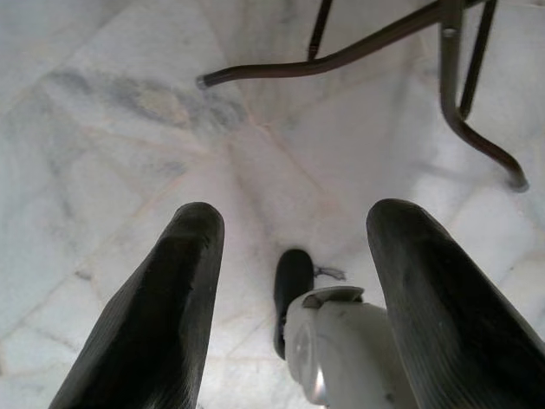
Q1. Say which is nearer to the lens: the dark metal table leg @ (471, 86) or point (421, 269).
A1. Point (421, 269)

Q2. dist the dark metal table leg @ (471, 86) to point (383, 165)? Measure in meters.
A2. Roughly 0.187 meters

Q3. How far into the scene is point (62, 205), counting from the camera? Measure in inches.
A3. Roughly 25.3 inches

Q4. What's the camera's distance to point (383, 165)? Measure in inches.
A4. Roughly 25.6 inches

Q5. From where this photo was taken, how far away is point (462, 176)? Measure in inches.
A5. Roughly 25.7 inches

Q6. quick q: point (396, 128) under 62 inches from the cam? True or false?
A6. True

